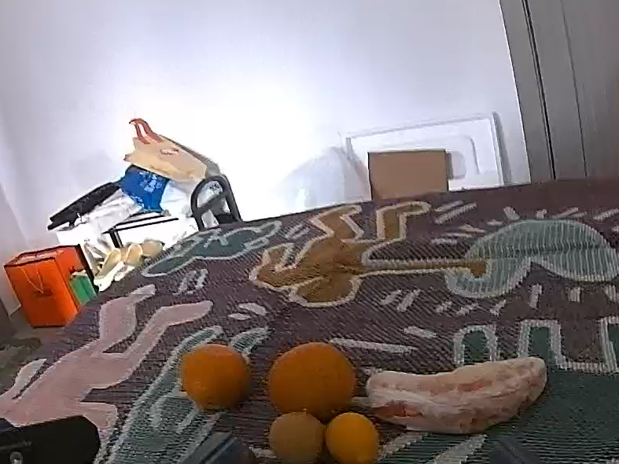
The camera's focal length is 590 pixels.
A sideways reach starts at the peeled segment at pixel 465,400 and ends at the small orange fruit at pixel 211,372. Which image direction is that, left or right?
left
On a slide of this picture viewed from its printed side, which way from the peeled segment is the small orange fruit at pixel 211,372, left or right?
left
